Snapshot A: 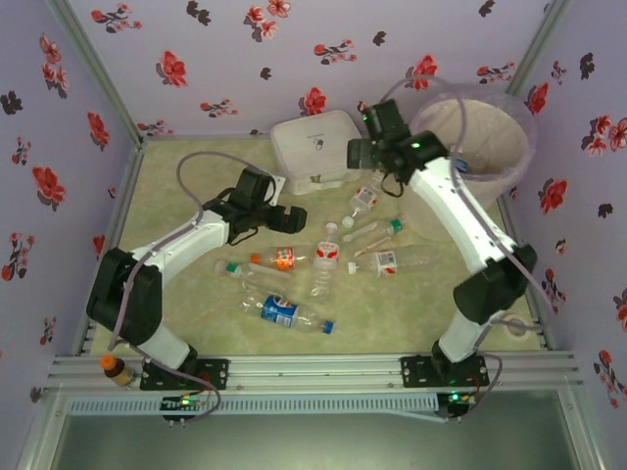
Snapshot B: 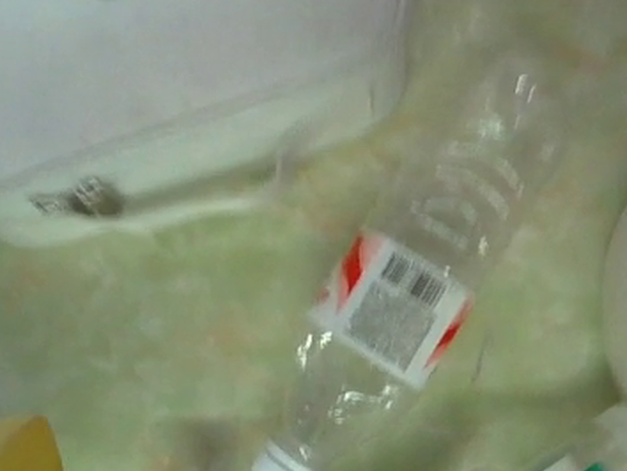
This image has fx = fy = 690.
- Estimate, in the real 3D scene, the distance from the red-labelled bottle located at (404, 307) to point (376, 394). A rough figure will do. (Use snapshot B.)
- Around 4cm.
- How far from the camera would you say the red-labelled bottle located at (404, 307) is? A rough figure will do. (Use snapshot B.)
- Around 30cm.
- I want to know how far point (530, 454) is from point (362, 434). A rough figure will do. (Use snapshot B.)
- Around 9cm.
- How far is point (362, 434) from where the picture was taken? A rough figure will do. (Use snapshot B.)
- Around 32cm.
